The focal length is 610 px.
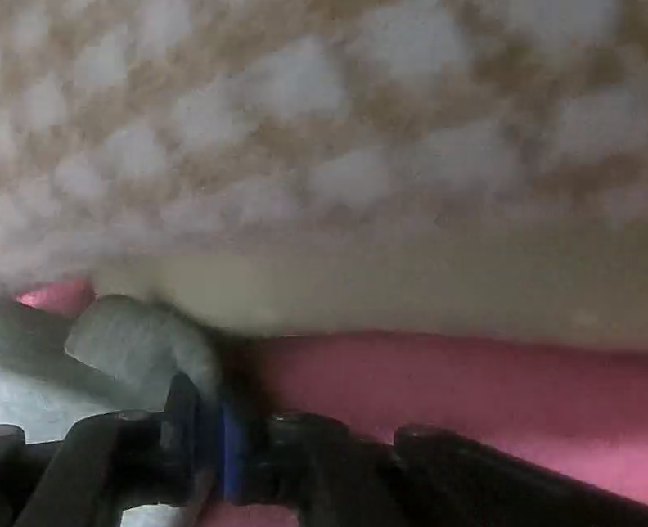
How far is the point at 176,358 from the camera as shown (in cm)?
14.0

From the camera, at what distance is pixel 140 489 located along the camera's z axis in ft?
0.29

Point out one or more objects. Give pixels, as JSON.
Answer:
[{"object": "grey garment", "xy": [137, 344]}]

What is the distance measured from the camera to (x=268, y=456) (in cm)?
9.2

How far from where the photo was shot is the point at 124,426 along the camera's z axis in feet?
0.29

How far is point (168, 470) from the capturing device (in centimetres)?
8.7

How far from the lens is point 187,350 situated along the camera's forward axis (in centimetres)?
14.1

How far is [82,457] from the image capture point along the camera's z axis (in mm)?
77
